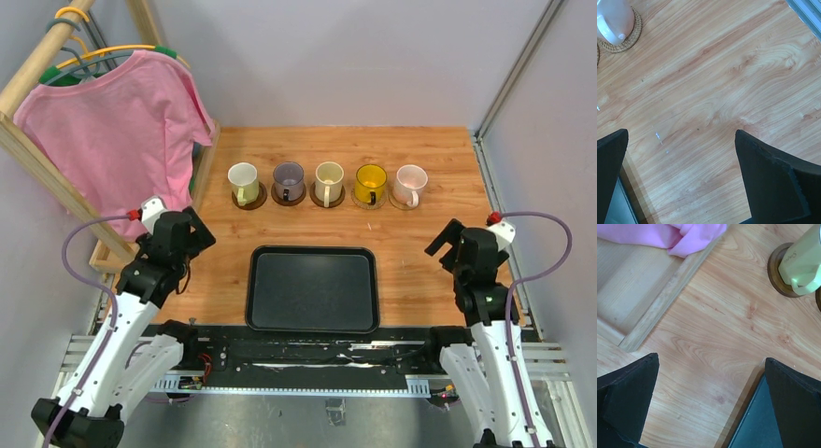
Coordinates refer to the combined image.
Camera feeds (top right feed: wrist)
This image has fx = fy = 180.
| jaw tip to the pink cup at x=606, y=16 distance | 232 millimeters |
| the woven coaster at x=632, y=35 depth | 339 millimeters |
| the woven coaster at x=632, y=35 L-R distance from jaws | left: 99 millimeters |
